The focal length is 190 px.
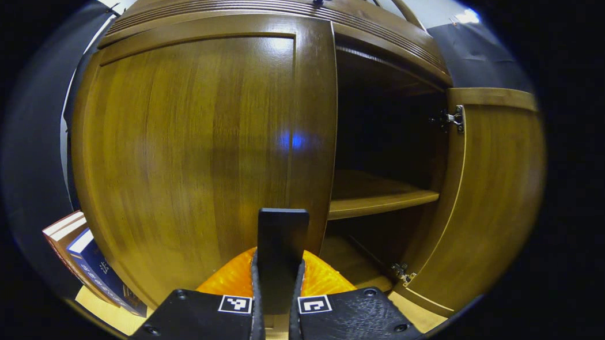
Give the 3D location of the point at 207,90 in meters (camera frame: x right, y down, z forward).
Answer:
(-0.065, -0.064, 0.105)

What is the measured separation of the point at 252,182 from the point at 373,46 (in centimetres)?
20.5

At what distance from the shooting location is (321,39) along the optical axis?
0.378ft

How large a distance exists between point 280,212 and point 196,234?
0.271 feet

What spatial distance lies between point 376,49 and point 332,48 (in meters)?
0.08

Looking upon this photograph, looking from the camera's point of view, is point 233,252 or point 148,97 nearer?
point 148,97

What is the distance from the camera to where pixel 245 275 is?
0.10 m

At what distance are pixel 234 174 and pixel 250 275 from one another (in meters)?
0.08

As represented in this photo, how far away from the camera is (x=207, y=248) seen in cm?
13.0

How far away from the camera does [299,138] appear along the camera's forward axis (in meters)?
0.13

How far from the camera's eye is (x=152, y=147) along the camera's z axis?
0.10 meters

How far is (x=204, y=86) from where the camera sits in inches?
4.10

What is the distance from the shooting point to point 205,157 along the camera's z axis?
4.57 inches

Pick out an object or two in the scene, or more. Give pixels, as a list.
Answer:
- wooden shelf (379,197)

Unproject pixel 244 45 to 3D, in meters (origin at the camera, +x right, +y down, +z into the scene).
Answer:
(-0.040, -0.107, 0.104)

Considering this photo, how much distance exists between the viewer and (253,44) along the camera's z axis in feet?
0.34
